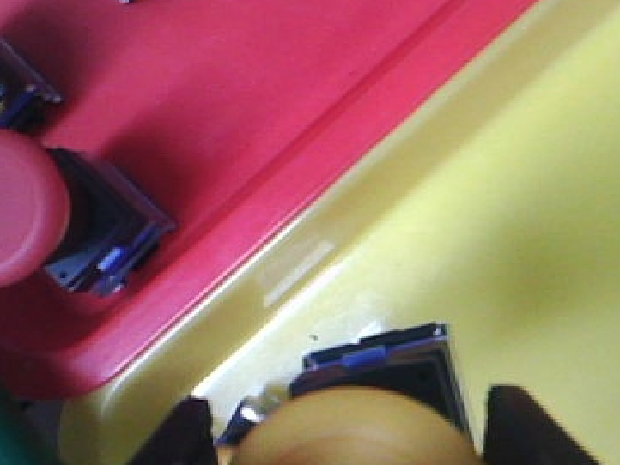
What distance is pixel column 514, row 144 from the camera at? 26.4cm.
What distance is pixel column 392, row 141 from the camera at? 24.2cm.
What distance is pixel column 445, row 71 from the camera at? 23.8cm.
